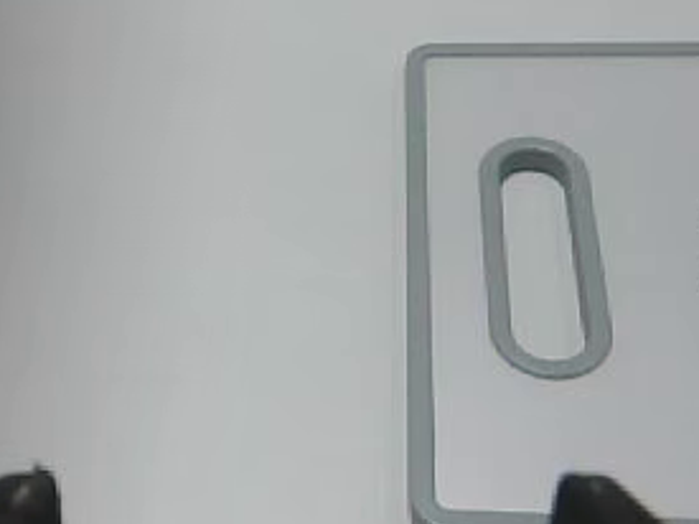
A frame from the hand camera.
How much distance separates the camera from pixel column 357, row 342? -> 0.434 meters
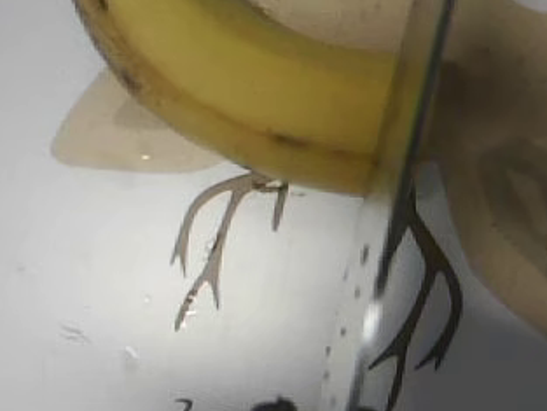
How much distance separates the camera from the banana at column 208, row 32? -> 0.173 meters
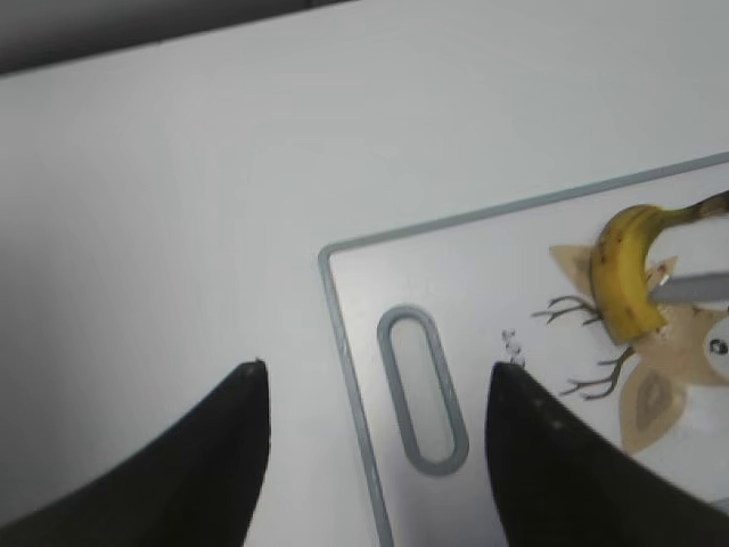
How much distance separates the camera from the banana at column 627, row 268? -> 0.349 meters
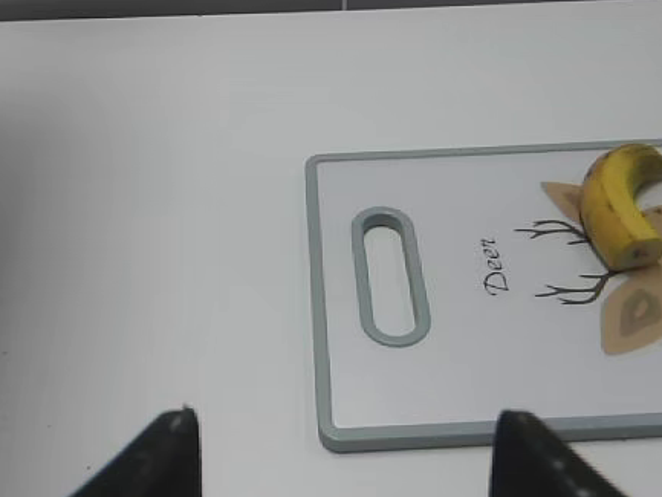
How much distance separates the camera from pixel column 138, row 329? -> 0.437 meters
